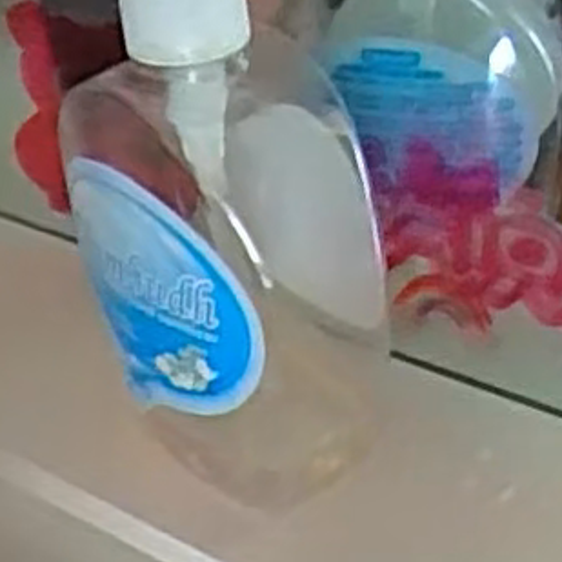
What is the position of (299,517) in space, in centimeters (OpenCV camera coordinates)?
(0.5, 6.5, 34.0)

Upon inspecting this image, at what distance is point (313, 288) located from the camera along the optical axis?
37.6 centimetres

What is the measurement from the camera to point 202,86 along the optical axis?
0.300 m

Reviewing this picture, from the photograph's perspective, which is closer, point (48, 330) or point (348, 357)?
point (348, 357)

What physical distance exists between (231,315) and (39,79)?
177 millimetres

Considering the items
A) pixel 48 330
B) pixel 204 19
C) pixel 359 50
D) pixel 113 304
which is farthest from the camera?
pixel 48 330

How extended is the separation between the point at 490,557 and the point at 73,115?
16.7 centimetres

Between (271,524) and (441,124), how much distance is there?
0.129 metres

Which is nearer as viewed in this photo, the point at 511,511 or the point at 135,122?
the point at 135,122

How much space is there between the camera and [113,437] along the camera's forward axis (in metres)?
0.367

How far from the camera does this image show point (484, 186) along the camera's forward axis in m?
0.372

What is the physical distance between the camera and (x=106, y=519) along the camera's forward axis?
14.14 inches

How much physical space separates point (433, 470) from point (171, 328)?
0.288 feet

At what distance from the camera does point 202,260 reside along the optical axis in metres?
0.298

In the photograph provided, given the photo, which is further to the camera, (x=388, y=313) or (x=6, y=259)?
(x=6, y=259)

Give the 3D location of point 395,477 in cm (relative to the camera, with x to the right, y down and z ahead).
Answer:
(3.2, 5.5, 34.7)

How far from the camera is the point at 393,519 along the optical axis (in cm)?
34.2

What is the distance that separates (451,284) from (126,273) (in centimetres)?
10.1

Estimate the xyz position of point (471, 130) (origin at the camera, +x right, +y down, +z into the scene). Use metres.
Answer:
(0.058, -0.046, 0.372)

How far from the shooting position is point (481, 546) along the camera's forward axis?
0.343m

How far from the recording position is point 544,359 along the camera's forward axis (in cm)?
37.6

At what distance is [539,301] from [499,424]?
3.9 cm

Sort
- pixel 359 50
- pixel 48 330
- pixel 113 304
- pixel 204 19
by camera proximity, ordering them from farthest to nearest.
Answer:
pixel 48 330
pixel 359 50
pixel 113 304
pixel 204 19
